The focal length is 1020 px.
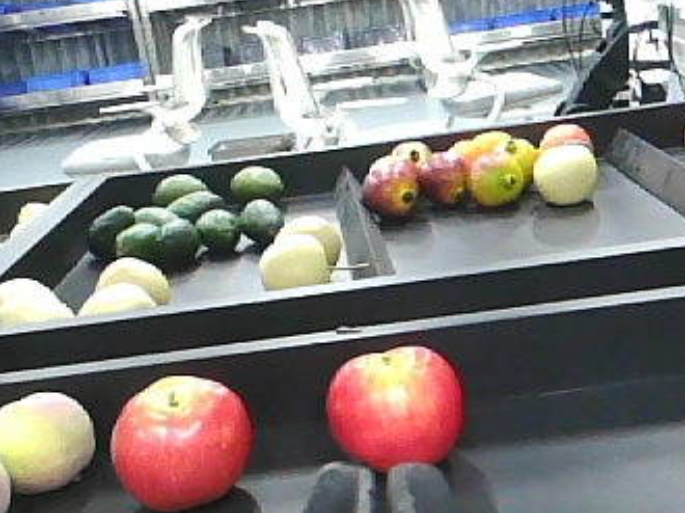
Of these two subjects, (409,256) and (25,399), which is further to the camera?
(409,256)

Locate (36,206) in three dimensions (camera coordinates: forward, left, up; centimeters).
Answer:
(158.2, 46.4, 7.4)

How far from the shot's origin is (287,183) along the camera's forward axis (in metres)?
1.62

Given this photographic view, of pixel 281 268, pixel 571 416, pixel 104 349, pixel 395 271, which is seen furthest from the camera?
pixel 395 271

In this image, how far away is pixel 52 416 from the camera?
0.79 m

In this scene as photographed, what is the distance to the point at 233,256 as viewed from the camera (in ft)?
4.40

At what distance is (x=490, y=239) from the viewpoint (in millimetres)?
1258

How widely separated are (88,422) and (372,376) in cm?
24.2

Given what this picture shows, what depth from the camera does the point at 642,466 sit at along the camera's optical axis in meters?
0.70

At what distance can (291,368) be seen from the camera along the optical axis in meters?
0.83

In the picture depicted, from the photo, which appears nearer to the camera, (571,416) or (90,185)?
(571,416)

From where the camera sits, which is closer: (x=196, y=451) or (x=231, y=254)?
(x=196, y=451)

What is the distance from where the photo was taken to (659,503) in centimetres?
65.3

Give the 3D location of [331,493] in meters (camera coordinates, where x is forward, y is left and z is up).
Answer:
(0.112, 0.001, -0.026)

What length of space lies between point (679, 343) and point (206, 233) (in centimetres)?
69.9

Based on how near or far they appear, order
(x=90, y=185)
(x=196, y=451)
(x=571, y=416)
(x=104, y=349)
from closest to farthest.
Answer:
(x=196, y=451), (x=571, y=416), (x=104, y=349), (x=90, y=185)

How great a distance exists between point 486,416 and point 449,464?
79mm

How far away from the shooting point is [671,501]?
65.3 cm

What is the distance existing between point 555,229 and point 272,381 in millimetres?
550

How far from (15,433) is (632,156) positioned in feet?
3.28

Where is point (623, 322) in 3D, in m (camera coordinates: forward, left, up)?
(0.819, -0.227, -0.054)

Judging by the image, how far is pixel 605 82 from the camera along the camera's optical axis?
8.098ft

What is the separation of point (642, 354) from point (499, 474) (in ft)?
0.61
